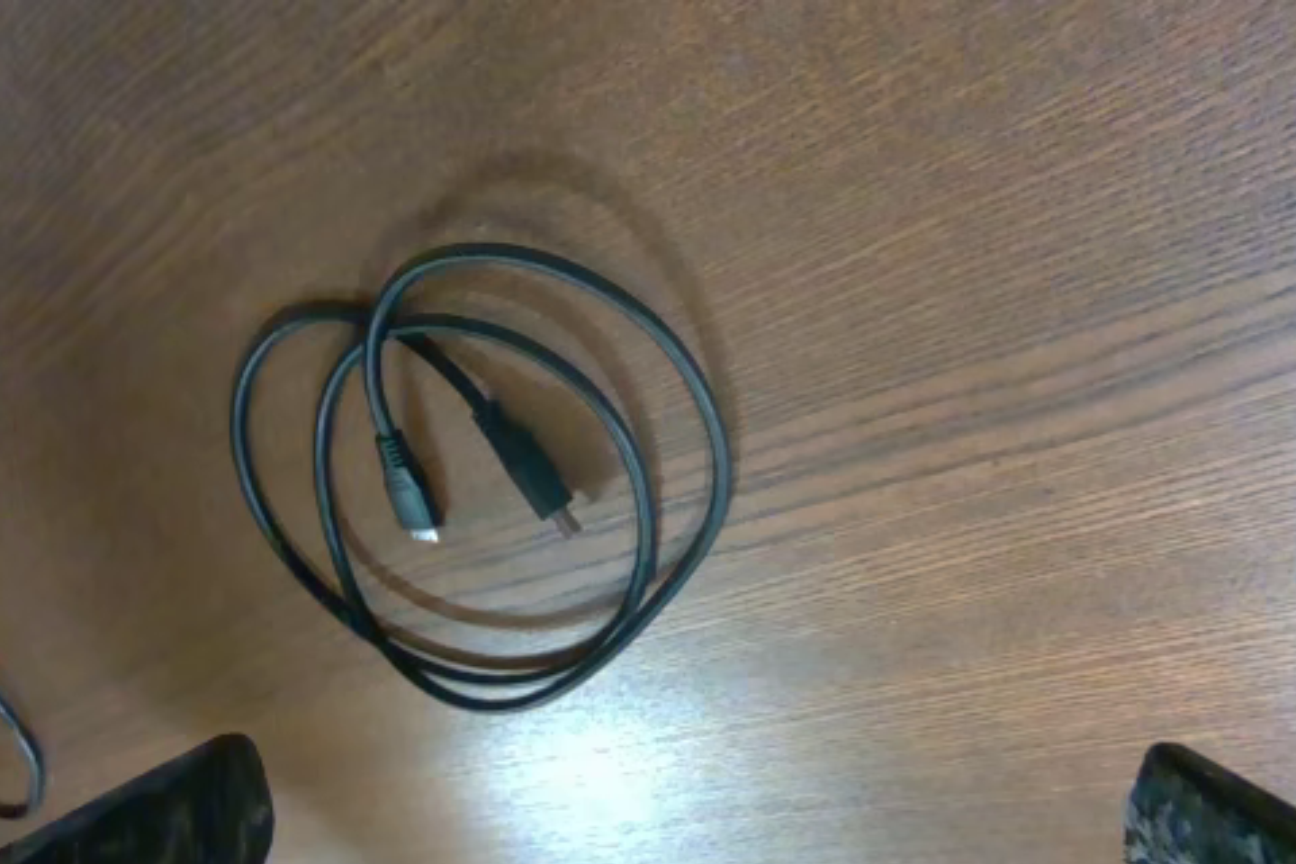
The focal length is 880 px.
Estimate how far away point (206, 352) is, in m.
0.327
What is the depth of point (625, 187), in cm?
24.5
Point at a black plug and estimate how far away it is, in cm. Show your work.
Location: (527, 463)
Opposite edges: (487, 403), (573, 534)
Size in pixels = √((573 - 487)² + (534 - 403)²) = 157 px
Real size ≈ 5.4 cm
Distance = focal length · real size / size in pixels = 880 · 5.4 / 157 = 30.3 cm
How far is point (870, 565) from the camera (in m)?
0.272
